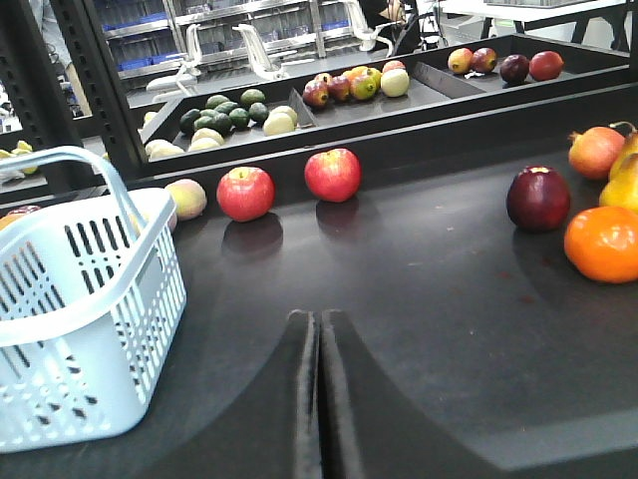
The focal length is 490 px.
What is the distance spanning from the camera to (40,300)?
598mm

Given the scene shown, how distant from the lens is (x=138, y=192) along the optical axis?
2.020 ft

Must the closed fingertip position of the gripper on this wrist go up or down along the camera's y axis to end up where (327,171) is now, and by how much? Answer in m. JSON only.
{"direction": "up", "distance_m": 0.121}

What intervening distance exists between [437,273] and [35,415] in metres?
0.44

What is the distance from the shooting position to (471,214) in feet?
2.40

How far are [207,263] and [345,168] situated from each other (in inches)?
10.82

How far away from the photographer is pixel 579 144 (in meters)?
0.74

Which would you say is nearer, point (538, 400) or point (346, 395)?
point (346, 395)

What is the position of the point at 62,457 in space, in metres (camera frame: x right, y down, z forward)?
(-0.228, 0.208, 0.447)

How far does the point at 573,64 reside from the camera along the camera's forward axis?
130.3cm

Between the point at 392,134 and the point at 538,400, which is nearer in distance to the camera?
the point at 538,400

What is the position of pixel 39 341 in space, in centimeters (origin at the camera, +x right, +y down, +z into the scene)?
(-22.1, 9.3, 39.8)

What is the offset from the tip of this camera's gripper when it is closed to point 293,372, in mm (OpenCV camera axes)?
(-4, -4, -34)

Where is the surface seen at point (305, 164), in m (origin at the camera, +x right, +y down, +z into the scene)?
(-0.021, -0.118, 0.943)

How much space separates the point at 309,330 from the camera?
10.3 cm

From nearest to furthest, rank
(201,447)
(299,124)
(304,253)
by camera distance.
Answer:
(201,447), (304,253), (299,124)

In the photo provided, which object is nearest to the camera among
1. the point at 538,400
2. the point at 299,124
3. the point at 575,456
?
the point at 575,456

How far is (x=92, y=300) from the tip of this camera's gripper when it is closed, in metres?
0.32

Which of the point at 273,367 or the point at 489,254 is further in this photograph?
the point at 489,254

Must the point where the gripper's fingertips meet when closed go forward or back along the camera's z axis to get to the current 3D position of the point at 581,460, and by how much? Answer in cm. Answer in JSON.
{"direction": "forward", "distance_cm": 23.9}

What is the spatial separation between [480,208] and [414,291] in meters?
0.23

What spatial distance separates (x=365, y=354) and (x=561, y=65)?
1.40 m

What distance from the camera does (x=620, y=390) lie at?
0.41 metres

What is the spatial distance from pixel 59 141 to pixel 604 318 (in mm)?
938

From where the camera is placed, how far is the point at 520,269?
22.83 inches

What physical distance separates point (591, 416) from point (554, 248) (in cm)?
26.0

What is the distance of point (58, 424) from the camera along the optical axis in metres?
0.44
